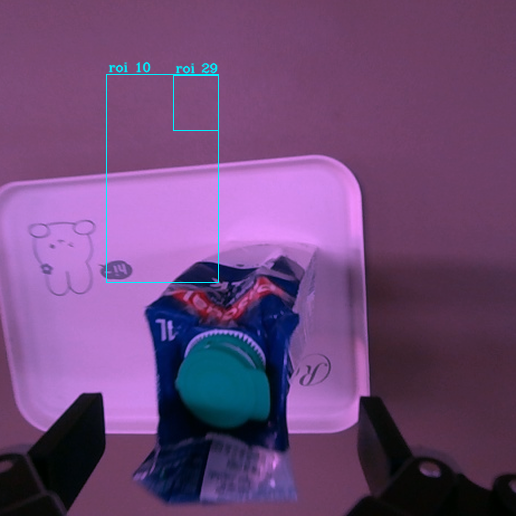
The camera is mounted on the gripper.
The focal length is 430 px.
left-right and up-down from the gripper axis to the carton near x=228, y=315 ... 0.002m left, 0.035m up
